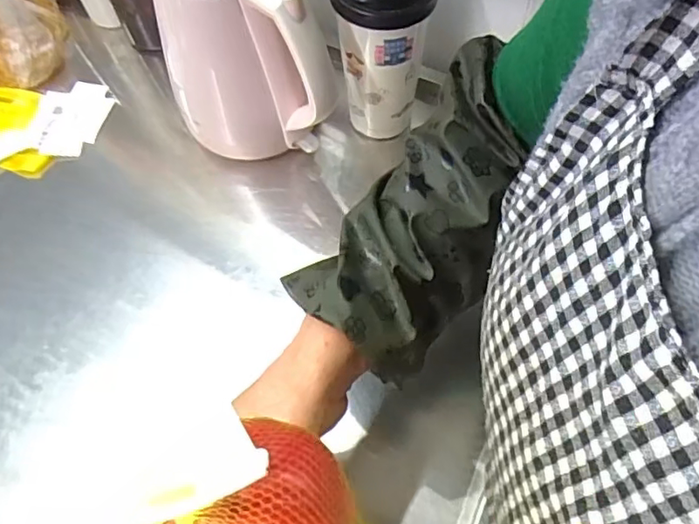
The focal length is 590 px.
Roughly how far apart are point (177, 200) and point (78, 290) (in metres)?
0.121

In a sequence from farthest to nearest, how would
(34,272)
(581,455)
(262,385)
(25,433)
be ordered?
(34,272)
(25,433)
(262,385)
(581,455)

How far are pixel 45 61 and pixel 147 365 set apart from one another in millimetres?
381

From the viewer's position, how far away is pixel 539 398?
0.228m

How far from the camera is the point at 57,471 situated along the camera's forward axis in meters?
0.500

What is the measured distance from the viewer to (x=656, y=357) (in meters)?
0.165

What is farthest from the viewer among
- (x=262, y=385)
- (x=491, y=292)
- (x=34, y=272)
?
(x=34, y=272)

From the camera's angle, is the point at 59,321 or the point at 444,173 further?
the point at 59,321

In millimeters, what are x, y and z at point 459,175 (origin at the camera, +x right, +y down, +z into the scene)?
(72, -57, 369)

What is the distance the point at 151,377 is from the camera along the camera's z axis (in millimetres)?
531

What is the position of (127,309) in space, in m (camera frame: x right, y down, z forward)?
(-0.195, 0.039, 0.546)

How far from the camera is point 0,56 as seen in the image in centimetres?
63.7

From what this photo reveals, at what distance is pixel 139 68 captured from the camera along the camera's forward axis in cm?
72.7

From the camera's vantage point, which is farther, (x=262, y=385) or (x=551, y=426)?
(x=262, y=385)

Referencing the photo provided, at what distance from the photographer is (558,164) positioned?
0.764 ft

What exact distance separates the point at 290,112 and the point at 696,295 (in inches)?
17.67

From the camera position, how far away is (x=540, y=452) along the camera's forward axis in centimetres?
22.6

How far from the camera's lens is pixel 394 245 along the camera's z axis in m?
0.369

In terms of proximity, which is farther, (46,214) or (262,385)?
(46,214)

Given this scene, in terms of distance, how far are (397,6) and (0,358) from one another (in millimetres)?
450

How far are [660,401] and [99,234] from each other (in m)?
0.538

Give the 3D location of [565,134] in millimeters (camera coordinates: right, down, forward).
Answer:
(86, -51, 222)
